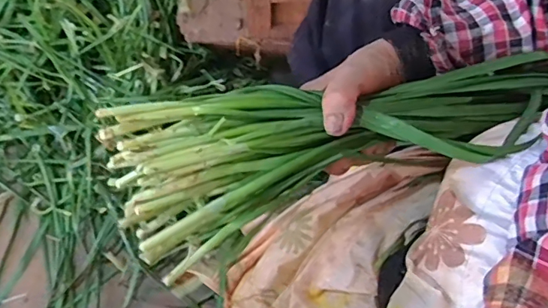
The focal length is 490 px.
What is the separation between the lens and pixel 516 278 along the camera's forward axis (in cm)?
22.4

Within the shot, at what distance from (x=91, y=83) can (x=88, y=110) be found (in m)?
0.045

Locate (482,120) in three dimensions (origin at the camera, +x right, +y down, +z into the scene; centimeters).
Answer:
(16.5, -2.6, 38.1)

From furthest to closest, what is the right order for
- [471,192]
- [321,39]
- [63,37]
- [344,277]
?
[63,37], [321,39], [344,277], [471,192]

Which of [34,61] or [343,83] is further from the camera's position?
[34,61]

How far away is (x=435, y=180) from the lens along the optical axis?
1.384 feet

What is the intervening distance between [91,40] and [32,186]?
0.273 m

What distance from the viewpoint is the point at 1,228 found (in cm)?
84.2

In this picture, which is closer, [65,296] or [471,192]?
[471,192]

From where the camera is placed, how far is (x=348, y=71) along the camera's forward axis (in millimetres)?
350

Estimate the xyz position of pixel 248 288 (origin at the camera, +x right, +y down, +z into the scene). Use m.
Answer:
(-0.029, 0.155, 0.560)

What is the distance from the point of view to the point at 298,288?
0.466 m

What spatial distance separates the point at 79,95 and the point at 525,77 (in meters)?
0.697

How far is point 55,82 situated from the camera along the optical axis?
2.721 ft

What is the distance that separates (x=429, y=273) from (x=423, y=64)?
0.170 meters

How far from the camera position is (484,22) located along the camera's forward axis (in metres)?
0.386

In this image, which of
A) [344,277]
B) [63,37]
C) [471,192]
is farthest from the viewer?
[63,37]

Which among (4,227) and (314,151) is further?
(4,227)

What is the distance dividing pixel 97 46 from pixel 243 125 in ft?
1.858

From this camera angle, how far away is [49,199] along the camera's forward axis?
845 mm

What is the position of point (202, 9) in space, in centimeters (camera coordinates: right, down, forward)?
(-11.8, -23.9, 80.2)

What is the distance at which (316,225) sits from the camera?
505mm

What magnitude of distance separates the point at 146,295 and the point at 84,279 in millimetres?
107
